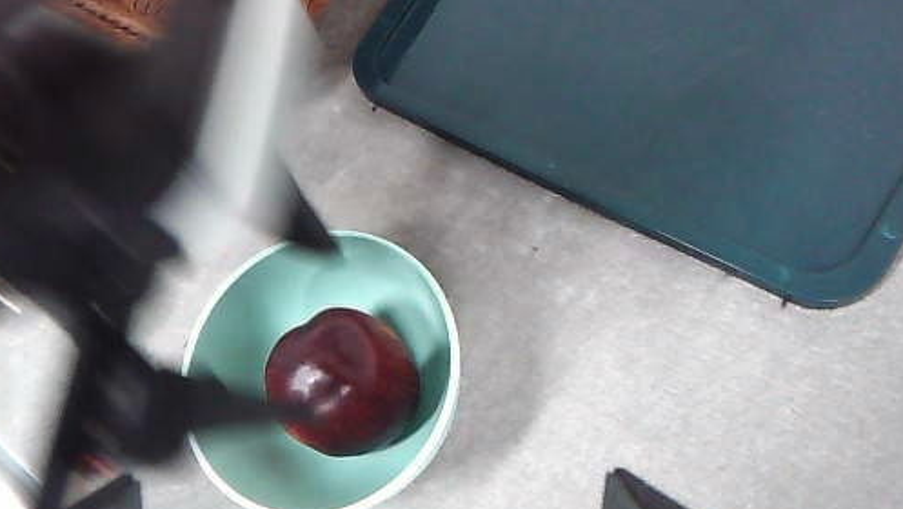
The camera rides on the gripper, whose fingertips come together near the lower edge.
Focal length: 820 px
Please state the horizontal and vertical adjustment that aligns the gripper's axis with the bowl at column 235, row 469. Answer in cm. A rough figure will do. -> left by 6 cm and down by 12 cm
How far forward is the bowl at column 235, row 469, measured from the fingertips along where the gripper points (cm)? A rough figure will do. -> 19 cm
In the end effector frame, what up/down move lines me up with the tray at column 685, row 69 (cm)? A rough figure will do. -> up by 3 cm
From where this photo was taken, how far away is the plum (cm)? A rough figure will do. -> 32 cm
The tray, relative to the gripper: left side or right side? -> right
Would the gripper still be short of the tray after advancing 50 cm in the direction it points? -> no
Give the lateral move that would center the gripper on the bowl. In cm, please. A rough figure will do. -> left by 6 cm
